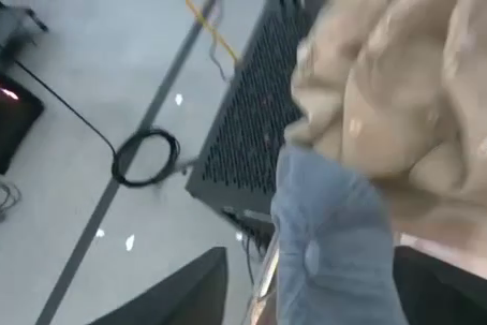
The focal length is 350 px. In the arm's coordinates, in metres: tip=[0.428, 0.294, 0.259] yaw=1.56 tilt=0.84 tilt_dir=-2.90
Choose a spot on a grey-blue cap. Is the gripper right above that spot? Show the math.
Grey-blue cap: pixel (334, 281)
Going straight down, the gripper lands at: (329, 290)
Gap right in the image ~ 0.002 m
Gap up in the image ~ 0.005 m
Image right, in the arm's axes = (cos(yaw), sin(yaw)) = (cos(1.56), sin(1.56)) = (0.011, 1.000)
Image up, in the arm's axes = (-sin(yaw), cos(yaw)) = (-1.000, 0.011)
Move = gap right * image right + gap up * image up = 0.002 * (0.011, 1.000) + 0.005 * (-1.000, 0.011) = (-0.005, 0.002) m
Goal = tip + move = (0.428, 0.294) + (-0.005, 0.002) = (0.423, 0.296) m
Distance to move = sqrt((-0.005)**2 + 0.002**2) = 0.005 m
Lined up (within 0.02 m)? 0.005 < 0.02, so yes
